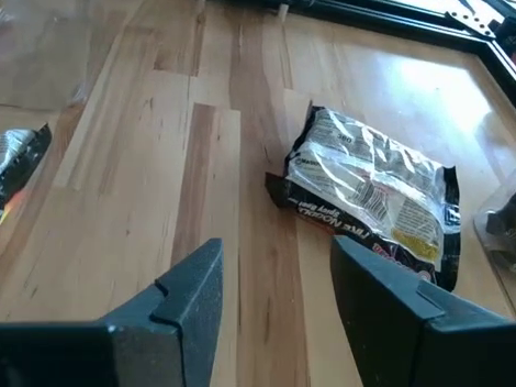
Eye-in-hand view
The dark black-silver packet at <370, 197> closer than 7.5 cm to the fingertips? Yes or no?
No
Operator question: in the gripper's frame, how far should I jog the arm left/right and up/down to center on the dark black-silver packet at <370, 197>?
Right by 7.6 cm / down by 3.9 cm
